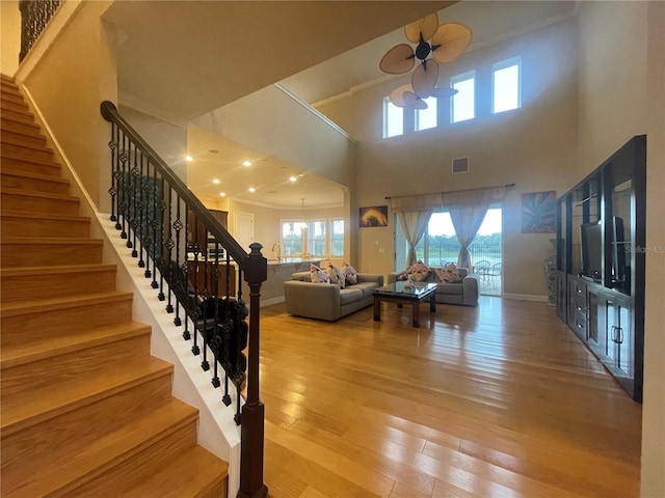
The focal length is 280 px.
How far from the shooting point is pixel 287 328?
3838mm

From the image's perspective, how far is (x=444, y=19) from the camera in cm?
556

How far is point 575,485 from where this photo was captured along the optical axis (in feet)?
4.33

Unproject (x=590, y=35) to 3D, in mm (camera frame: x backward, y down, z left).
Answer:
(-4898, -3752, -4537)

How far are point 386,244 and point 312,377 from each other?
5.31m

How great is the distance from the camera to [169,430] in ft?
3.91

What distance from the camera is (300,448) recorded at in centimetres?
155

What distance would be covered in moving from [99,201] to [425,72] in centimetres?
372

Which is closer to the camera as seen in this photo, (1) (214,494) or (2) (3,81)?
(1) (214,494)

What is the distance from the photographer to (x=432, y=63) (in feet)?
11.2

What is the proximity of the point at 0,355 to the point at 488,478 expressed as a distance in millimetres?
2228

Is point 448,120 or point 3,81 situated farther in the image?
point 448,120

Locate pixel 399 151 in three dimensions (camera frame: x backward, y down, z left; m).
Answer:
(-7.13, -2.48, -1.71)

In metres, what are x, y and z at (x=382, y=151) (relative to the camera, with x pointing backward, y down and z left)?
(-7.34, -2.56, -1.33)

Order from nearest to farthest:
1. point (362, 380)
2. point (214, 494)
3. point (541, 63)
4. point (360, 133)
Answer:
point (214, 494)
point (362, 380)
point (541, 63)
point (360, 133)

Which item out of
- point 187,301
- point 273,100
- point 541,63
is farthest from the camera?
point 541,63

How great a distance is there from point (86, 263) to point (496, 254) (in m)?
7.01

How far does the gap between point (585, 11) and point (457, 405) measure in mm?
7327

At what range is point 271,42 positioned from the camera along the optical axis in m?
2.20

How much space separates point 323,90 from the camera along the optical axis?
792cm

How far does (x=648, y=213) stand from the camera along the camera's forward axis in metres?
0.90

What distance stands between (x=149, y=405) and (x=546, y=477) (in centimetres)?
194

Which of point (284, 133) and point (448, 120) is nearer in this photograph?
point (284, 133)
